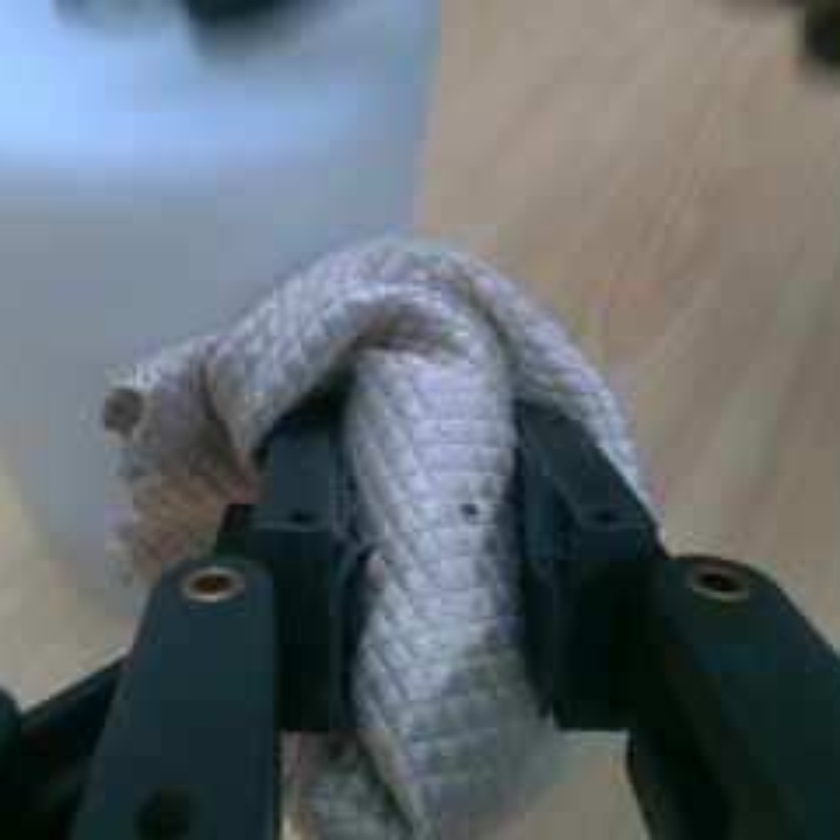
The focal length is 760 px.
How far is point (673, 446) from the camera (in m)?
0.21
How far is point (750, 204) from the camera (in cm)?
27.4
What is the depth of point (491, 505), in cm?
8.8
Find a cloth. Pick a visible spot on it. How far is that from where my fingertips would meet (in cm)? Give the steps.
Where the fingertips would meet: at (408, 470), depth ≈ 11.4 cm
Cloth: at (400, 323), depth ≈ 9.4 cm
Ahead = object depth - fingertip depth = 9.4 - 11.4 = -2.0 cm
Right of the fingertips ≈ -0.3 cm
Down from the fingertips ≈ -1.9 cm
Distance = sqrt(ahead^2 + right^2 + down^2) = sqrt((-2.0)^2 + (-0.3)^2 + (-1.9)^2) = 2.8 cm
